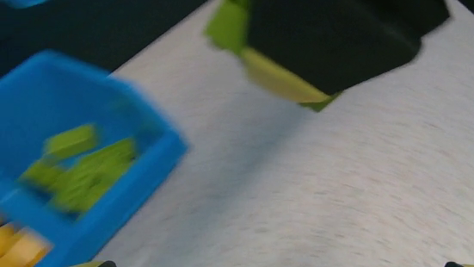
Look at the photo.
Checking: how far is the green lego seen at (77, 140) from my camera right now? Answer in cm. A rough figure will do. 45
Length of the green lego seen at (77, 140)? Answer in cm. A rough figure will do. 7
